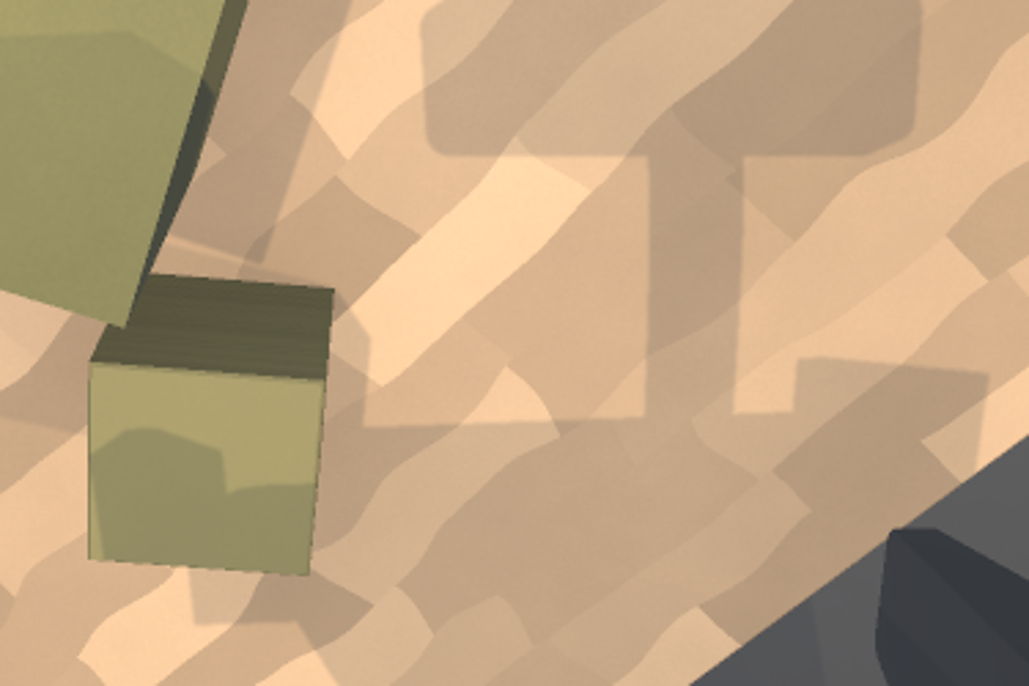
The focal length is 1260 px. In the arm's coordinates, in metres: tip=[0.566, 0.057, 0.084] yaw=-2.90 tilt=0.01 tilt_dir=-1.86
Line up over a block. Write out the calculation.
Block: pixel (209, 426)
Spot straight below the gripper: (413, 273)
Offset right in the image ≈ -0.033 m
Offset up in the image ≈ -0.008 m
Image right, in the arm's axes = (cos(yaw), sin(yaw)) = (cos(-2.90), sin(-2.90)) = (-0.971, -0.239)
Image up, in the arm's axes = (-sin(yaw), cos(yaw)) = (0.239, -0.971)
Move = offset right · image right + offset up · image up = -0.033 · (-0.971, -0.239) + (-0.008) · (0.239, -0.971) = (0.030, 0.016) m
New position = tip + move = (0.566, 0.057) + (0.030, 0.016) = (0.596, 0.073) m
Distance to move = √(0.030² + 0.016²) = 0.034 m
Already lined up (within 0.02 m)? 0.034 ≥ 0.02, so no
